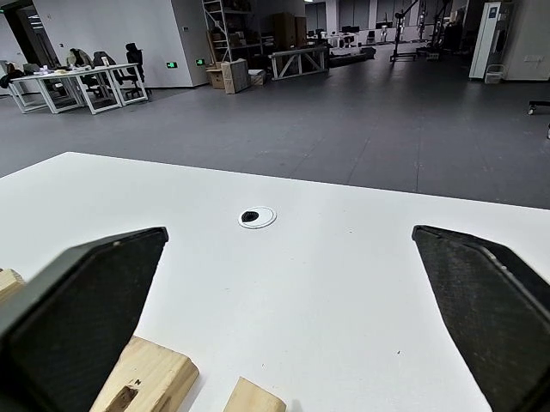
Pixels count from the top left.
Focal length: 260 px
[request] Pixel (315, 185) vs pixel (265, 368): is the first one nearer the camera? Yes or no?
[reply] No
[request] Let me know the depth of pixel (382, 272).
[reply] 11.2 inches from the camera.
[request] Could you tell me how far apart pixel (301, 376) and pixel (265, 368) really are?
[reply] About 1.2 inches apart.
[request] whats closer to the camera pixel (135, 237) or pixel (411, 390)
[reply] It's pixel (135, 237).
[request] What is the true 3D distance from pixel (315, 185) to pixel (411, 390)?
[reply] 12.9 inches
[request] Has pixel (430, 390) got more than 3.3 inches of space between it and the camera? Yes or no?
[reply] Yes
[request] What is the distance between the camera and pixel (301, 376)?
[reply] Roughly 8.1 inches.
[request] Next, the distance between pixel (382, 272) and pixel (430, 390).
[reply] It comes to 4.6 inches.
